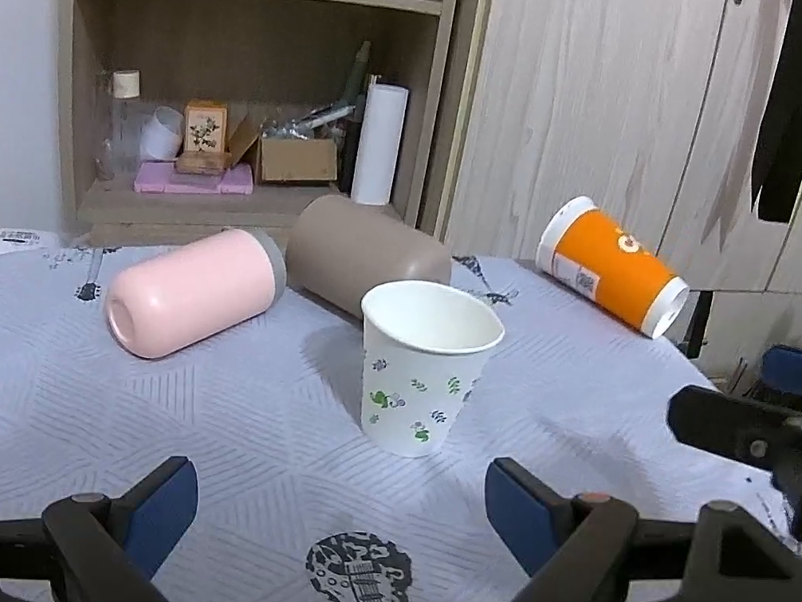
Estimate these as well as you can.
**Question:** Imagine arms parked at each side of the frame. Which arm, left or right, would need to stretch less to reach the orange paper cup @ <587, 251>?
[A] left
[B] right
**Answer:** B

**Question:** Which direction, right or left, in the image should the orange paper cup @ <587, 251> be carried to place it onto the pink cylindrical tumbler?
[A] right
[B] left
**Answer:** B

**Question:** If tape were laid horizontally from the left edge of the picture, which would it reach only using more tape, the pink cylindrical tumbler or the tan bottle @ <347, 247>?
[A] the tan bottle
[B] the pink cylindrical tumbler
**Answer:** A

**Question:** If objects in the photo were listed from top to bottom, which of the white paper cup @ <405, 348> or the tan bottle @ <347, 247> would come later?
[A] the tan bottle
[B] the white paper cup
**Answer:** B

